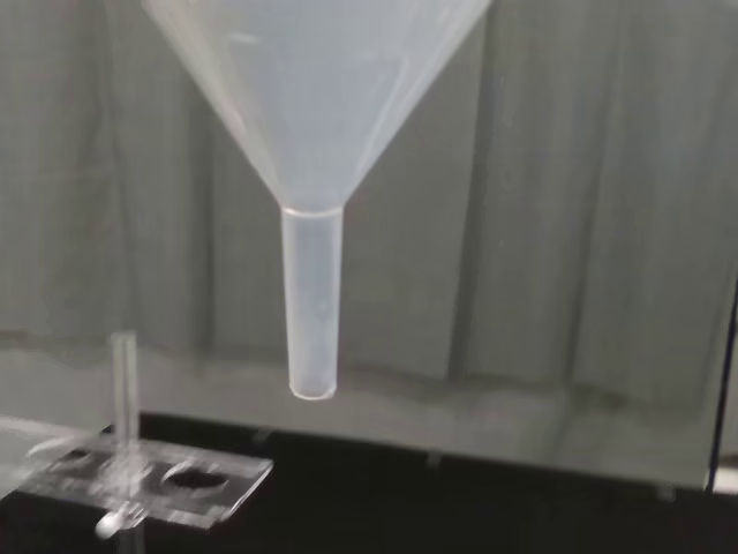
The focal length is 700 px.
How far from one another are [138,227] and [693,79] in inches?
39.89

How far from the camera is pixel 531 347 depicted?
1.277 metres

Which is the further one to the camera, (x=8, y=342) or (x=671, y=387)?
(x=8, y=342)

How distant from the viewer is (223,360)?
1.434 m

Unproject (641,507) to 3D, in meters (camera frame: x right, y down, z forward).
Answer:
(0.329, 0.281, 0.870)

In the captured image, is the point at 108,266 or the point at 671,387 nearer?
the point at 671,387

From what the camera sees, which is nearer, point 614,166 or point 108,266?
point 614,166

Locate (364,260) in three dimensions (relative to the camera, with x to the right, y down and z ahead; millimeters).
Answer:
(-13, -33, 1295)

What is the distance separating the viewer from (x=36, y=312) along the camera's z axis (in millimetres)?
1484

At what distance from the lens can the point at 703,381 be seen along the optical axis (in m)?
1.177

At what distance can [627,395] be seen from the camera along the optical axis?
123.2 centimetres

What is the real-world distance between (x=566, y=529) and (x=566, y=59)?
2.427 ft

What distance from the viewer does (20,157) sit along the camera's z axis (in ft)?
4.596

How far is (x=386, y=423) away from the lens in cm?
138.8

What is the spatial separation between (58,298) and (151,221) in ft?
0.918

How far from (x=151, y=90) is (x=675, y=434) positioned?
1128mm

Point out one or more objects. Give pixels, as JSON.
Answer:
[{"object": "translucent white funnel", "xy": [314, 173]}]

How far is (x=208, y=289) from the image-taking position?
1388 millimetres
